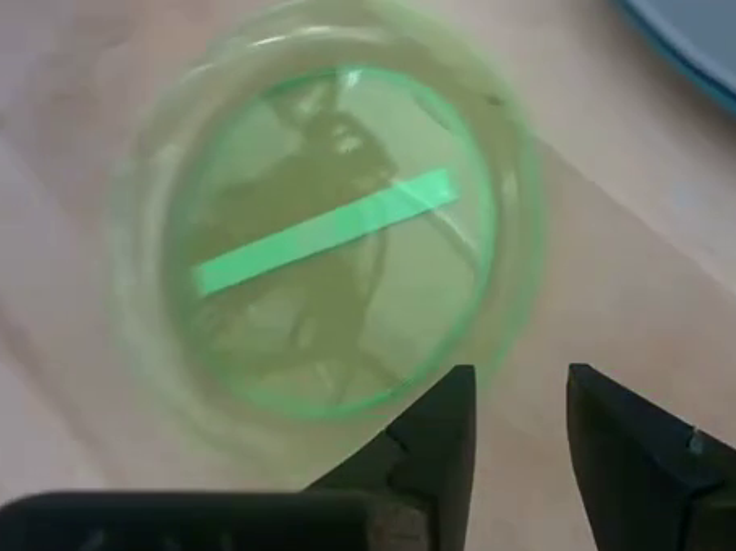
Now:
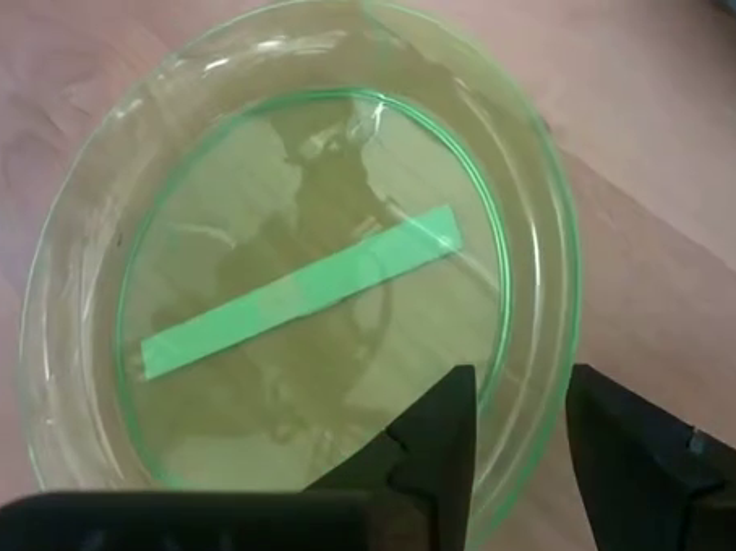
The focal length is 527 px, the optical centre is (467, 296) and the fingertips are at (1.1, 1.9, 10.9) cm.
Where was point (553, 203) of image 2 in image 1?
[523, 171]
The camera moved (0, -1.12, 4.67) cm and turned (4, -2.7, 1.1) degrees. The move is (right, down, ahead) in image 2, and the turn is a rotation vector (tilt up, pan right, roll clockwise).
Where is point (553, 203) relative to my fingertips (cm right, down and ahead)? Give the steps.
In image 1: (523, 171)
Lens distortion: small
With the camera's turn undone = (523, 171) rotated by (-4, 2.7, -1.1) degrees = (545, 207)
Disparity in x = 545 - 553 = -8 px, too small to triangulate
Estimated depth ≈ 11.9 cm
Right of the camera = (x - centre x) * depth / focal length = (553 - 467) * 11.9 / 527 = 1.9 cm
Down from the camera = (y - centre y) * depth / focal length = (203 - 296) * 11.9 / 527 = -2.1 cm
From the fingertips = (right, down, depth) - fingertips = (1.9, -2.1, 11.9) - (1.1, 1.9, 10.9) = (0.8, -4.0, 1.0) cm
If I closed now, would that point be between the fingertips? no
